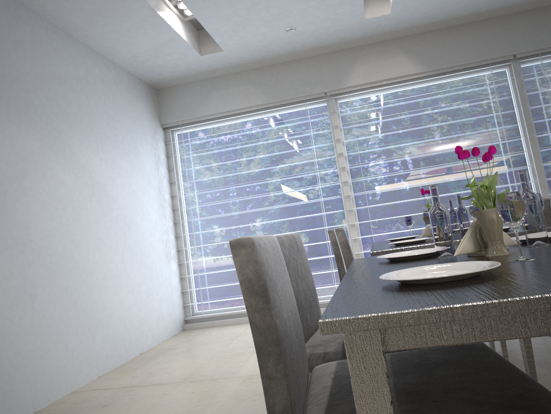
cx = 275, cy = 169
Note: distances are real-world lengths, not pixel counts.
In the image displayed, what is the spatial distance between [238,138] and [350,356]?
175 inches

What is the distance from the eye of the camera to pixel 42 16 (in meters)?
3.32

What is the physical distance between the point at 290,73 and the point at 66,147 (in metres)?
2.33

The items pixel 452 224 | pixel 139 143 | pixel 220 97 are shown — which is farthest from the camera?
pixel 220 97

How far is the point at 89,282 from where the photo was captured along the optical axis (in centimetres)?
333

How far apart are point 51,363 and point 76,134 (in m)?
1.56

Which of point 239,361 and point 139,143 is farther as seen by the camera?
point 139,143

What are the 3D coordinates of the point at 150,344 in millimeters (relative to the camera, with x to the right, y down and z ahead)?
(-1060, 1478, 4031)

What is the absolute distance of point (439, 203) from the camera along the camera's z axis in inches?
51.6

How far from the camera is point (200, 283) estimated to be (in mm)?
4825

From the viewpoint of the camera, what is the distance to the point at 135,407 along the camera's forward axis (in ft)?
8.09

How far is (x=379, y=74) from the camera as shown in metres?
4.62

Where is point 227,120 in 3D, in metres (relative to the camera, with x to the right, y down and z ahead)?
(-0.51, -0.52, 5.02)

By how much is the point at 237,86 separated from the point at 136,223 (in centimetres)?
173

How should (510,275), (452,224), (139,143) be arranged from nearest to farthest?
(510,275) < (452,224) < (139,143)

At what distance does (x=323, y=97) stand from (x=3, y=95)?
9.51 feet

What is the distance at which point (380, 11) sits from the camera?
410 centimetres

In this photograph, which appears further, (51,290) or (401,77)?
(401,77)

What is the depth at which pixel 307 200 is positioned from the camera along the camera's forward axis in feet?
15.7

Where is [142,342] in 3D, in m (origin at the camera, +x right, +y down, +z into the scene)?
(-1.09, 1.42, 3.91)

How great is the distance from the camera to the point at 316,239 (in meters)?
4.73

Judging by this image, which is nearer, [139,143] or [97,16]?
[97,16]

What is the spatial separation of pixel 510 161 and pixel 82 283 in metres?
3.81
